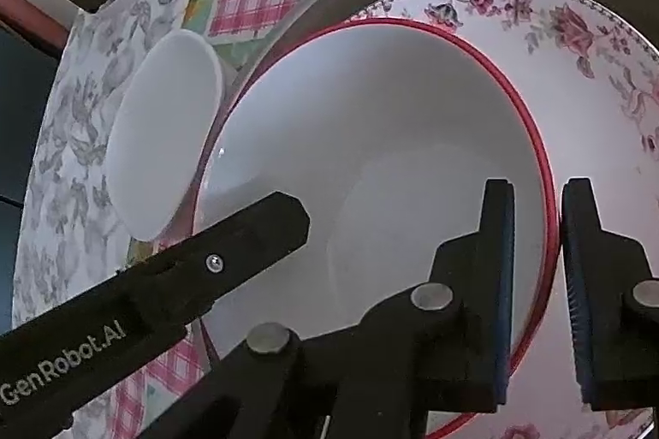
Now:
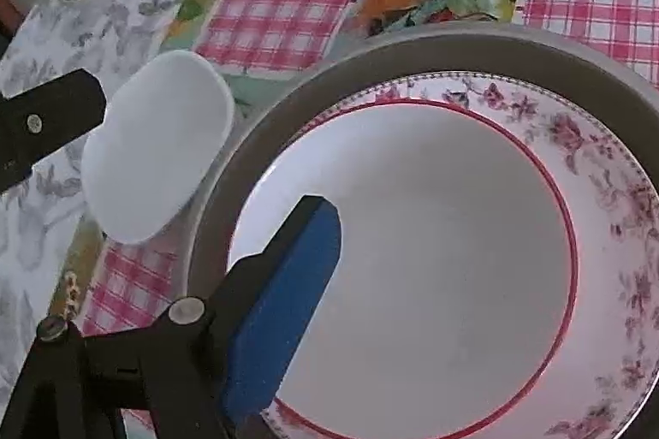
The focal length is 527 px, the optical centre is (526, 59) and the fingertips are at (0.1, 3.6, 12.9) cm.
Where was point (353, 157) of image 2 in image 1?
[308, 103]
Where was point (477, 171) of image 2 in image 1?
[441, 94]
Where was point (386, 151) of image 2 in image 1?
[343, 89]
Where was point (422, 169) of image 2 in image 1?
[387, 102]
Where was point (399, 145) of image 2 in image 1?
[356, 79]
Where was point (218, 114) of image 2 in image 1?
[211, 85]
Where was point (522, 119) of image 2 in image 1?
[519, 21]
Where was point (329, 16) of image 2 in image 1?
out of view
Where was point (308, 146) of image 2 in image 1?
[255, 101]
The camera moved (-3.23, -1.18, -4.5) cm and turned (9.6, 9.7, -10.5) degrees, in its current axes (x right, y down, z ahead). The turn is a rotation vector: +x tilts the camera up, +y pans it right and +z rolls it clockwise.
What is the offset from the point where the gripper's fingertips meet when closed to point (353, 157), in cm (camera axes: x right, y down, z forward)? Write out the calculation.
In image 1: (308, 103)
Lens distortion: noticeable, but triangulation still works here
Corrected for the turn = (308, 103) rotated by (-9.6, -9.7, 10.5) degrees = (174, 147)
Shift in x = 174 - 353 = -179 px
Pixels from centre = 174 - 526 = -352 px
Depth = (focal length · move right - pixels from centre · move ahead) / shift = (527 · (-3.23) - (-352) · (-4.5)) / (-179) = (-1702.21 - 1584) / (-179) = -3286.21 / (-179) = 18.4 cm
Right of the camera ≈ -6.3 cm
Down from the camera ≈ 3.6 cm
Offset = (right, down, depth) - fingertips = (-6.3, 3.6, 18.4) - (0.1, 3.6, 12.9) = (-6.4, 0.0, 5.5) cm
Would closing now pinch that exact spot? no
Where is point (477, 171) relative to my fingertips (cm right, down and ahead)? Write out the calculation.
In image 1: (441, 94)
Lens distortion: small
Corrected for the turn = (441, 94) rotated by (-9.6, -9.7, 10.5) degrees = (329, 162)
Shift in x = 329 - 477 = -148 px
Pixels from centre = 329 - 526 = -197 px
Depth = (focal length · move right - pixels from centre · move ahead) / shift = (527 · (-3.23) - (-197) · (-4.5)) / (-148) = (-1702.21 - 886.5) / (-148) = -2588.71 / (-148) = 17.5 cm
Right of the camera = (x - centre x) · depth / focal length = (477 - 526) · 17.5 / 527 = -1.6 cm
Down from the camera = (y - centre y) · depth / focal length = (171 - 59) · 17.5 / 527 = 3.7 cm
Offset = (right, down, depth) - fingertips = (-1.6, 3.7, 17.5) - (0.1, 3.6, 12.9) = (-1.7, 0.1, 4.6) cm
Would closing now pinch that exact spot? no
